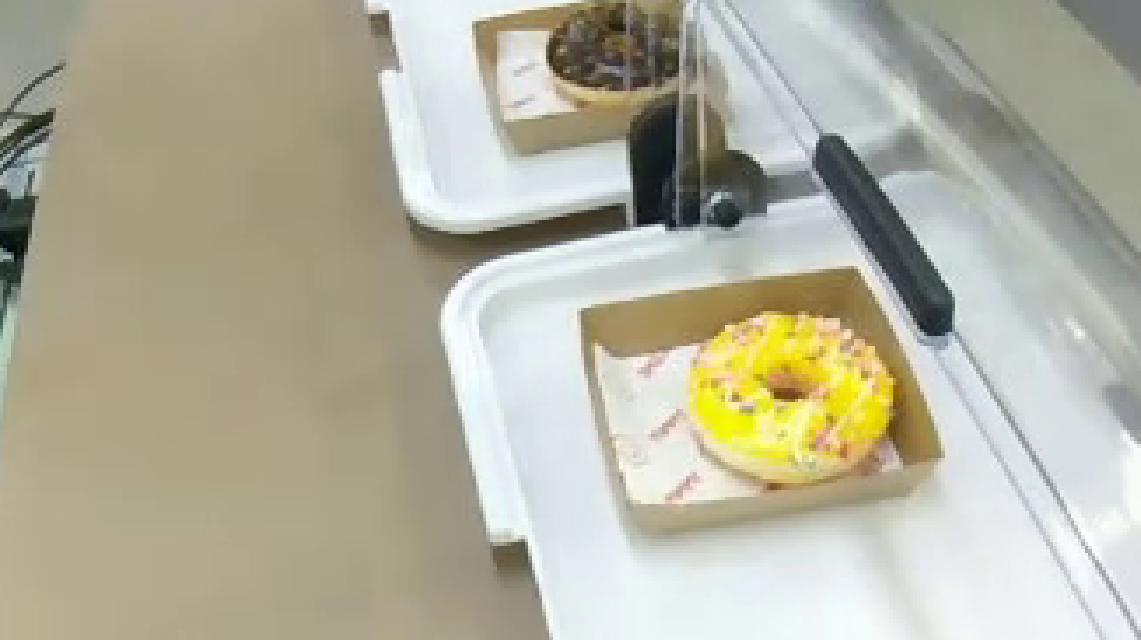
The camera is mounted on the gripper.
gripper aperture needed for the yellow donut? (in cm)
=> 9 cm.
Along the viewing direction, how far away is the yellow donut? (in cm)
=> 57 cm.
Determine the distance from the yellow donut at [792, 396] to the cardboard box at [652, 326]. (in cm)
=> 9 cm.
